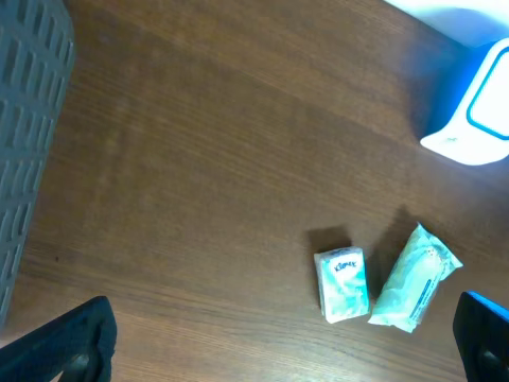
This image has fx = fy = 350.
Can the hand, opened 0.1 m, get around the teal packet near column 339, row 263? Yes
What is the longest measurement of the teal packet near column 339, row 263? Reply in plain English. In real life, the teal packet near column 339, row 263 is about 0.078 m long.
Say the depth of the teal packet near column 339, row 263. Reply in plain English. Measured from the camera, the teal packet near column 339, row 263 is 0.380 m away.
